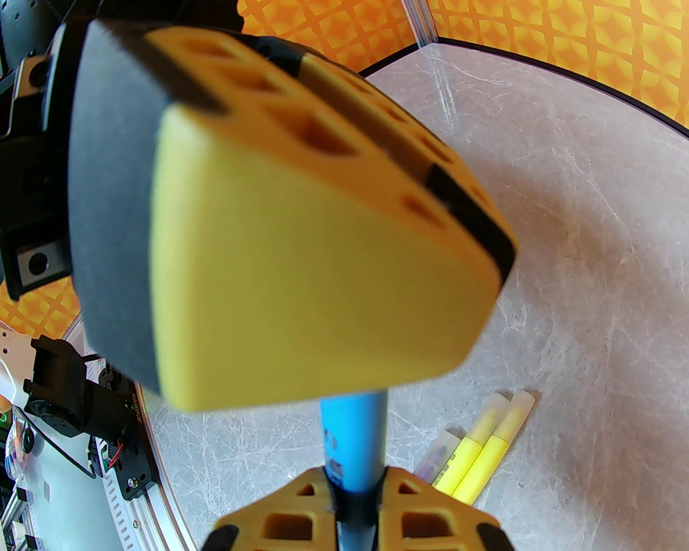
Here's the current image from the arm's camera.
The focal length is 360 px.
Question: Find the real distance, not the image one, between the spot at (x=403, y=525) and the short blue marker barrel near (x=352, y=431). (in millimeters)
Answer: 24

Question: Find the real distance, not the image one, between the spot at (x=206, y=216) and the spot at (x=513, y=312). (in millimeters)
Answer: 264

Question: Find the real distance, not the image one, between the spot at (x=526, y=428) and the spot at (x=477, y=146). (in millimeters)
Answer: 294

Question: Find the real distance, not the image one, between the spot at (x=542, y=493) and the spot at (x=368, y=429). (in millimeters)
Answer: 192

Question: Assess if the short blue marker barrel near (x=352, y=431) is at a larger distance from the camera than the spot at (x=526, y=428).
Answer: Nope

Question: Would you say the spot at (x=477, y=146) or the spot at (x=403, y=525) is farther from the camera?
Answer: spot at (x=477, y=146)

